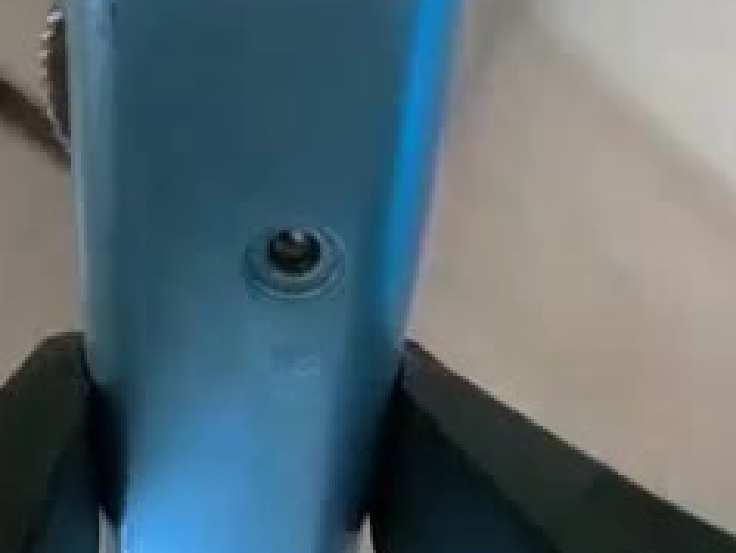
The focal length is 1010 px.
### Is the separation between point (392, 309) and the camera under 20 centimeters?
Yep.

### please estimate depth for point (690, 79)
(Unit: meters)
0.199 meters.

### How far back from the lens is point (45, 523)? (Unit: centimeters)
6.5 centimeters.

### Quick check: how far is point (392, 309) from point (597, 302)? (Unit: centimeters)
12.4 centimeters.

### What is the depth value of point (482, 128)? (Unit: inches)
7.9 inches.

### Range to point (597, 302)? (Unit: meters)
0.201 meters.

